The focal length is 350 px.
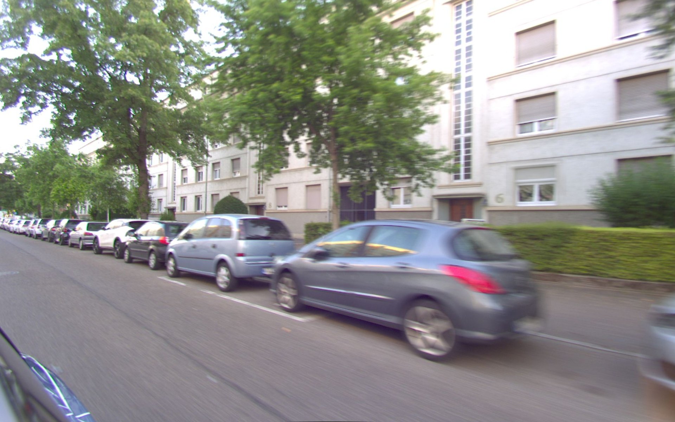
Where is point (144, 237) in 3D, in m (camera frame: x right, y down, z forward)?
(-5.85, 0.84, 10.94)

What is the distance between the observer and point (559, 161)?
47.5 ft

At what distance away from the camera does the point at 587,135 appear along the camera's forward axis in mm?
13865

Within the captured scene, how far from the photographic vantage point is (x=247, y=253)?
704 cm

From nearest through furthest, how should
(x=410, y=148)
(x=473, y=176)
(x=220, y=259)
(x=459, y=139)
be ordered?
(x=220, y=259)
(x=410, y=148)
(x=459, y=139)
(x=473, y=176)

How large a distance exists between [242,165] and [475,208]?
20779 mm

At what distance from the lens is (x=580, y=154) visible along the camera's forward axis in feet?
45.9

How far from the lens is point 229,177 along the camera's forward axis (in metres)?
32.4

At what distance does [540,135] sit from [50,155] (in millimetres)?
46154

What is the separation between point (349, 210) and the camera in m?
24.5

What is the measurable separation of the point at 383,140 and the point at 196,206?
30755 millimetres

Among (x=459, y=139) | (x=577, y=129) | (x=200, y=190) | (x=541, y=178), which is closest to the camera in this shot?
(x=577, y=129)

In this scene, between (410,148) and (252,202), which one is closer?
(410,148)

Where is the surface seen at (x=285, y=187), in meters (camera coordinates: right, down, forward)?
(-3.56, -1.64, 26.73)

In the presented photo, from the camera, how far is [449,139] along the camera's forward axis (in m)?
18.1

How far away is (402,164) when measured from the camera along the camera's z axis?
37.3ft

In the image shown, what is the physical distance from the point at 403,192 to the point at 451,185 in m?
2.86

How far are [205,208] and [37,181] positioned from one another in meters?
23.4

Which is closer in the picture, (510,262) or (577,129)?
(510,262)

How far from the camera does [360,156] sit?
13.1 metres

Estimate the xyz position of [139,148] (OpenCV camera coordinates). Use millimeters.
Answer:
(-13627, -4219, 24806)

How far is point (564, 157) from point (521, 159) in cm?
161

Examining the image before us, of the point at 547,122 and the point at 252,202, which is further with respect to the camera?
the point at 252,202
